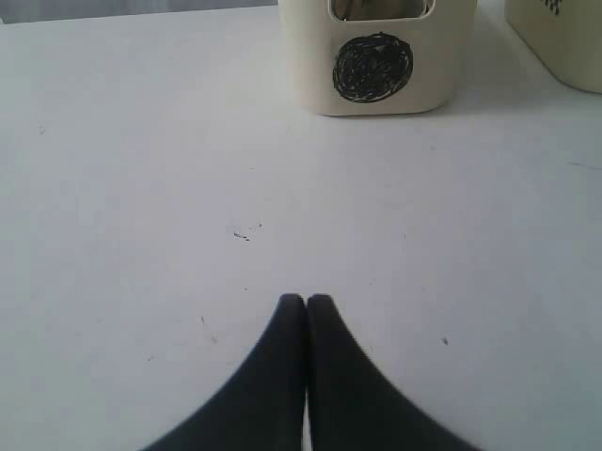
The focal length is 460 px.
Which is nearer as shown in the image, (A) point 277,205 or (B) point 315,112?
(A) point 277,205

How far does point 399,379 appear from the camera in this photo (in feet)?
0.775

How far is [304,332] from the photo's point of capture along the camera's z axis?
9.5 centimetres

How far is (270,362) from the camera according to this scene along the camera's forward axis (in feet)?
0.273

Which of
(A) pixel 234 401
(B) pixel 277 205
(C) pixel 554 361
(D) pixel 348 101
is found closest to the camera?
(A) pixel 234 401

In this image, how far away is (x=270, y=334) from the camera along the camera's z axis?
3.70 inches

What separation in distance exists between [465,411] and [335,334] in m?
0.164

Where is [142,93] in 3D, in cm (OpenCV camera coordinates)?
(-16.3, -11.6, 48.3)

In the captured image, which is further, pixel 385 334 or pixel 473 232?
pixel 473 232

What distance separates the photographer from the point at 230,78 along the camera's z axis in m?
0.502

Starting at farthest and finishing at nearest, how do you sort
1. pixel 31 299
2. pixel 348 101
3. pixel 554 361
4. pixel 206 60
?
pixel 206 60 → pixel 348 101 → pixel 31 299 → pixel 554 361

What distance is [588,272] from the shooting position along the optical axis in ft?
0.927

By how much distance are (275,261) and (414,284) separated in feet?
0.289

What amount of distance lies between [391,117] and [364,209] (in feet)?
0.428

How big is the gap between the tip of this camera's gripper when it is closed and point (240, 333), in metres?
0.151

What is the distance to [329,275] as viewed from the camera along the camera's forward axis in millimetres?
289

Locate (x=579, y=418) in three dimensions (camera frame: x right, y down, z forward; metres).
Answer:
(0.131, 0.100, 0.218)

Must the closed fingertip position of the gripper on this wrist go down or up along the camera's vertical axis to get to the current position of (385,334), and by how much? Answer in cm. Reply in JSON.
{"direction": "down", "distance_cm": 4.0}

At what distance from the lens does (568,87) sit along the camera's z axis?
446mm

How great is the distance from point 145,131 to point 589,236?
1.194 feet

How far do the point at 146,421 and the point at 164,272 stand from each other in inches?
3.73

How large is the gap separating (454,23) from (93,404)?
355 mm

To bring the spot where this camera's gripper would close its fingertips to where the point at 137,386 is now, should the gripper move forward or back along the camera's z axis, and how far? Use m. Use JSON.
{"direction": "forward", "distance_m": 0.120}

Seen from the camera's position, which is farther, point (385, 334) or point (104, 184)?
point (104, 184)

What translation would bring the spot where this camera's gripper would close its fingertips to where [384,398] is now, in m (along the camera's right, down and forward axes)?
(0.011, -0.002, -0.047)

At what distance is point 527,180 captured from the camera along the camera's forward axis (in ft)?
1.150

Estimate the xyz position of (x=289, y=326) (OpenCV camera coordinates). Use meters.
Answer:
(-0.002, 0.025, 0.096)
